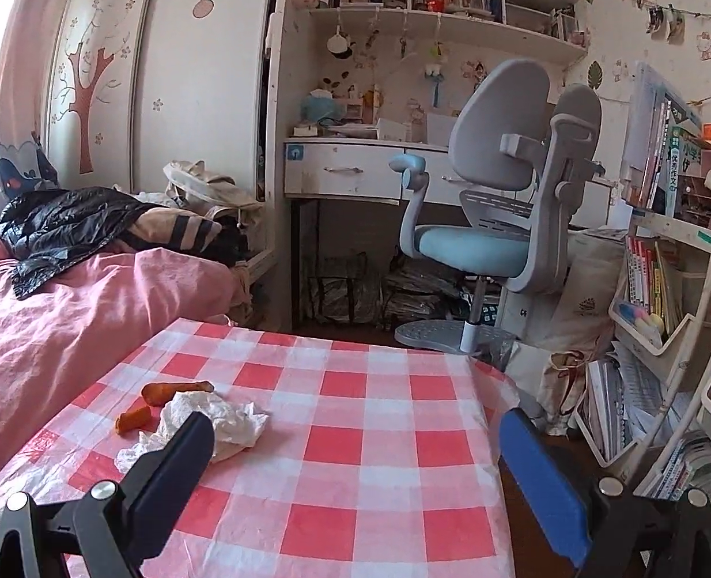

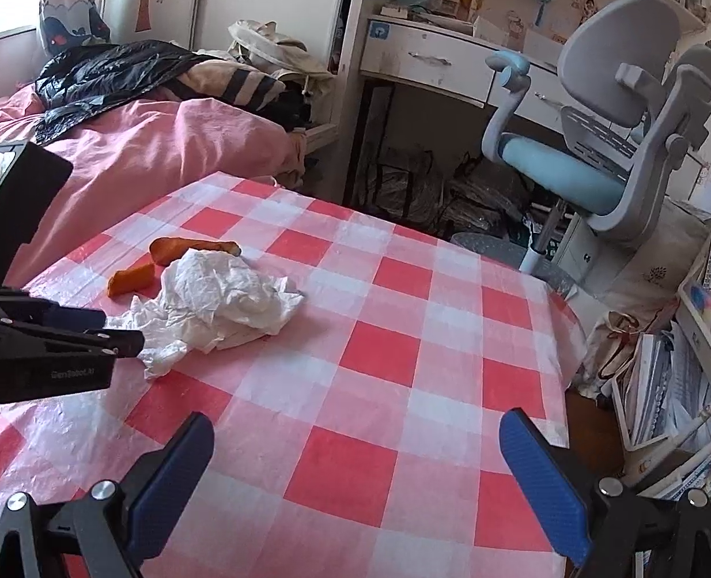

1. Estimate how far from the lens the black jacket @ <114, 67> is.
approximately 0.62 m
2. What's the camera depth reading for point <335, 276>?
approximately 0.34 m
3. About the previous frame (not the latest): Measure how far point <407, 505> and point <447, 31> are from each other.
approximately 1.72 m
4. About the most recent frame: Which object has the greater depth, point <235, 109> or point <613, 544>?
point <235, 109>
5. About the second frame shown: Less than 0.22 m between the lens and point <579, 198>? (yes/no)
no
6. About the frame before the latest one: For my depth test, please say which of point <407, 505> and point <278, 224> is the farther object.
point <278, 224>
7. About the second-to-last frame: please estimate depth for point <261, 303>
approximately 1.24 m
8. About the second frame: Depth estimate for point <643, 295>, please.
approximately 0.68 m
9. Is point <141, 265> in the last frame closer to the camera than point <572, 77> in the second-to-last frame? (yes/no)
yes
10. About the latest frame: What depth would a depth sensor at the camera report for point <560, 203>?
approximately 0.75 m
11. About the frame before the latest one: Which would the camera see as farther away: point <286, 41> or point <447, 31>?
point <447, 31>
